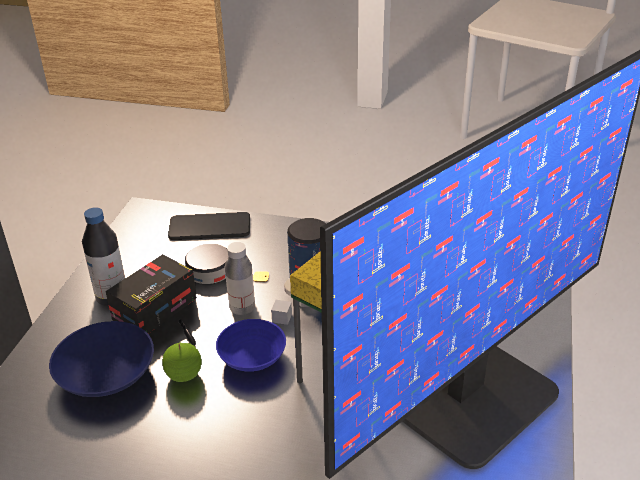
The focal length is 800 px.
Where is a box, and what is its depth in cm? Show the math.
Pixel: (152, 293)
Edges: (114, 320), (191, 269)
Span in pixels = √((191 − 114)² + (320 − 269)²) = 92 px
Physical span ≈ 15.4 cm
Distance from the camera = focal length × physical span ÷ span in pixels = 800 × 15.4 ÷ 92 = 133.9 cm
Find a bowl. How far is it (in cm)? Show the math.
Pixel: (251, 344)
Edges: (215, 345), (285, 345)
Span in pixels = 285 − 215 = 70 px
Physical span ≈ 11.1 cm
Distance from the camera = focal length × physical span ÷ span in pixels = 800 × 11.1 ÷ 70 = 126.9 cm
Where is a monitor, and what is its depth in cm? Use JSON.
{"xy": [467, 276], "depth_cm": 99.4}
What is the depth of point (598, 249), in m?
1.270
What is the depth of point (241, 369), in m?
1.221
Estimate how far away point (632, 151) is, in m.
3.074
